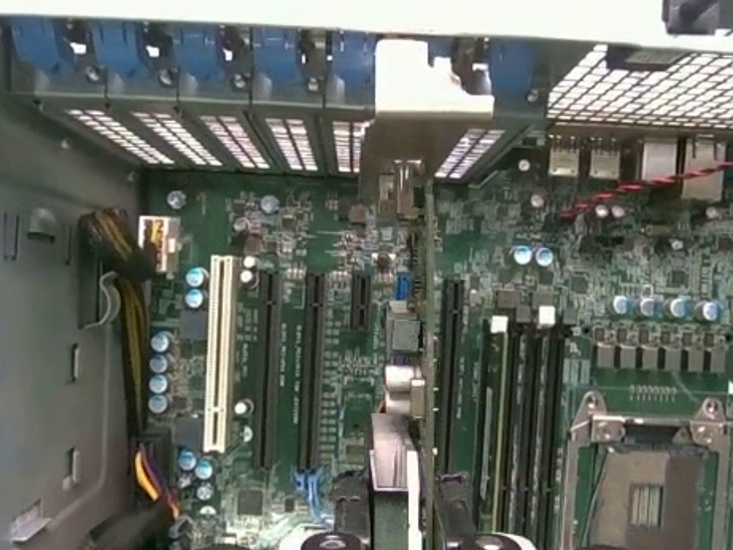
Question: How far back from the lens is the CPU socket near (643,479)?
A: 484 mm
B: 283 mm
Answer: B

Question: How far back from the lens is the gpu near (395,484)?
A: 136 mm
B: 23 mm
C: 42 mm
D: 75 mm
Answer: A

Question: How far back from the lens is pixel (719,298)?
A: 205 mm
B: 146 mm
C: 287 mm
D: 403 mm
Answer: C

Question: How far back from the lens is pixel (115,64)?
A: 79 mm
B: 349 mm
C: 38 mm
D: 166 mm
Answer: D

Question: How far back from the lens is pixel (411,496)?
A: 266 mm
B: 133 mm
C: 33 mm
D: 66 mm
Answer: B

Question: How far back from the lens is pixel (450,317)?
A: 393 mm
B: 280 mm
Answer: B

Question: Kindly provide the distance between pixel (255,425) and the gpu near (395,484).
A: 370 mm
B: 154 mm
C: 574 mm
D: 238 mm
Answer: B

